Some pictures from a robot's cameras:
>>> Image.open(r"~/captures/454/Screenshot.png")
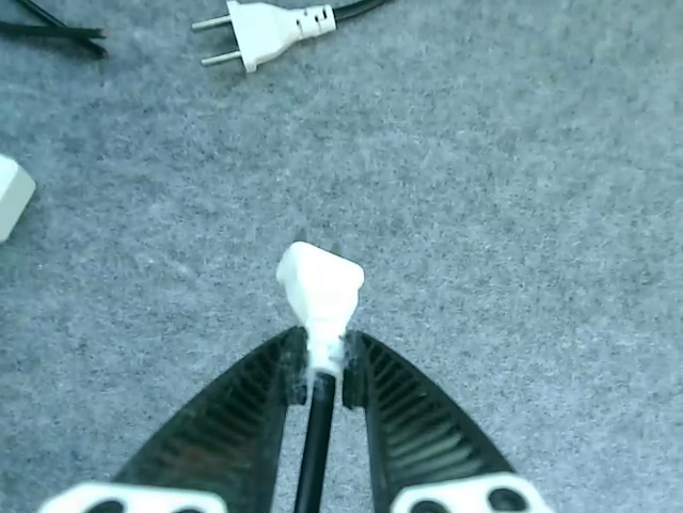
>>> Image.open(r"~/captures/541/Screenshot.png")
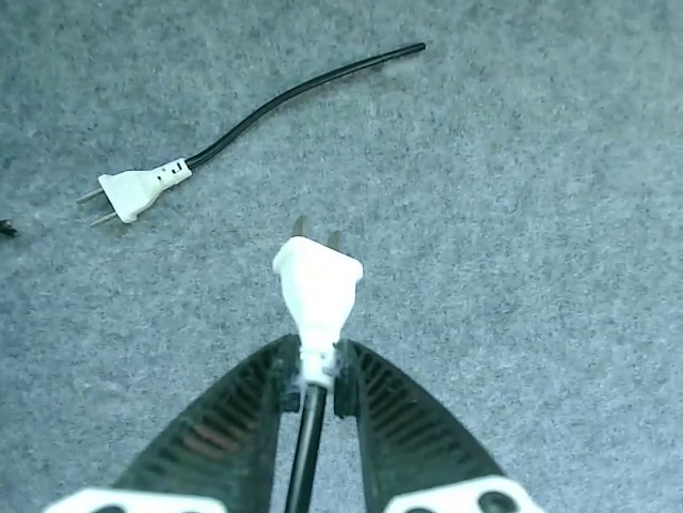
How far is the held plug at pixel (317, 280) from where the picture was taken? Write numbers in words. one hundred thirty-four millimetres
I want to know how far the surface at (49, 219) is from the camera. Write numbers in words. two hundred twenty-seven millimetres
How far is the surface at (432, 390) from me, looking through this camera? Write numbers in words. two hundred sixty-one millimetres
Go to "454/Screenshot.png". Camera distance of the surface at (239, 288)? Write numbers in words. two hundred three millimetres
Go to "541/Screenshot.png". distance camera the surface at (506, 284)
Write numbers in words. two hundred fifty-six millimetres
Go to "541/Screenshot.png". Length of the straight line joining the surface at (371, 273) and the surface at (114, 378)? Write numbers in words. one hundred thirty-nine millimetres
